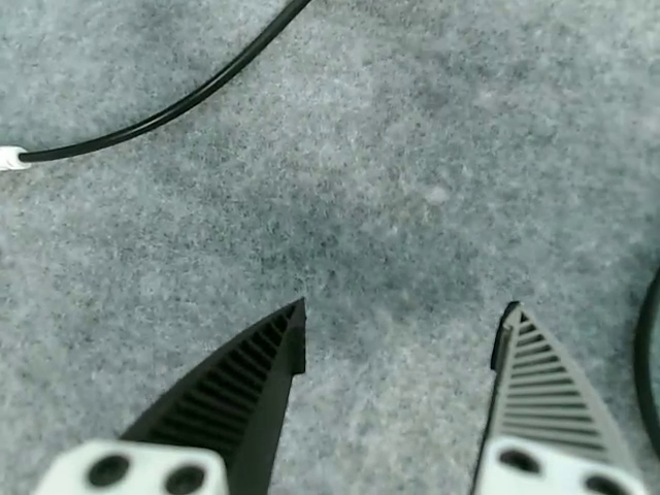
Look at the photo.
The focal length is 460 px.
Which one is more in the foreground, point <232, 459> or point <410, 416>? Point <232, 459>
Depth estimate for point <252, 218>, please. About 15.6 centimetres
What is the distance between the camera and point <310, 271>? About 15.1 centimetres
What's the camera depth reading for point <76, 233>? About 16.4 centimetres
